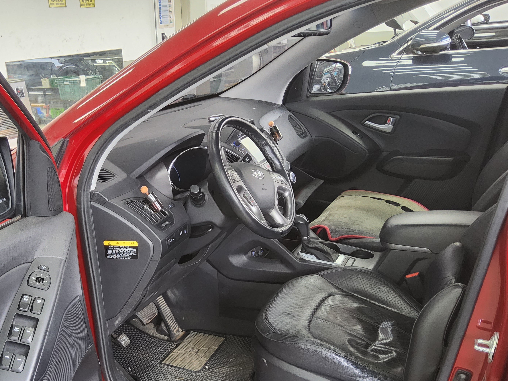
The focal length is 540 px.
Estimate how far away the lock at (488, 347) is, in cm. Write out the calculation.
Opposite edges: (497, 332), (488, 362)
True span ≈ 5.5 cm
Span in pixels = √((497 - 488)² + (362 - 332)²) = 31 px
Depth = focal length · true span / span in pixels = 540 · 5.5 / 31 = 95.8 cm
